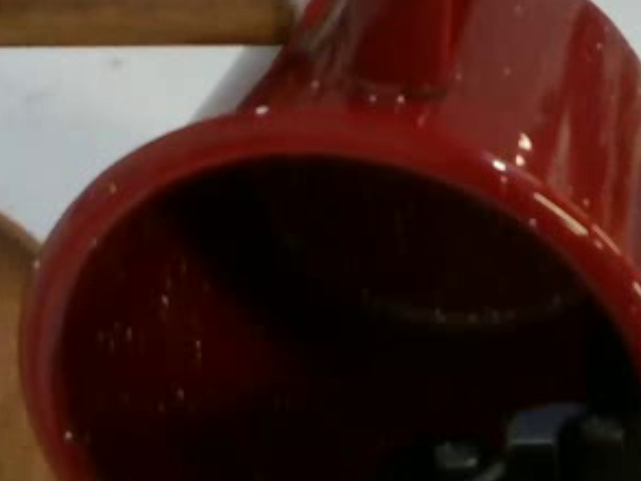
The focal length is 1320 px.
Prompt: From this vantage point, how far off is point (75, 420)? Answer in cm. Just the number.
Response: 18.2

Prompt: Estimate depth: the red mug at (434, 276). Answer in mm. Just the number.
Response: 231

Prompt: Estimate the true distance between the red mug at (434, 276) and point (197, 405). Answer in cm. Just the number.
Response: 4.9

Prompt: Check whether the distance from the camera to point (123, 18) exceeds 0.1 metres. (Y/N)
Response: Y.

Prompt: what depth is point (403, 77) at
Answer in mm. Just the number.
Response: 149

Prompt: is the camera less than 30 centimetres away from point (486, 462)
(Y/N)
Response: Y.

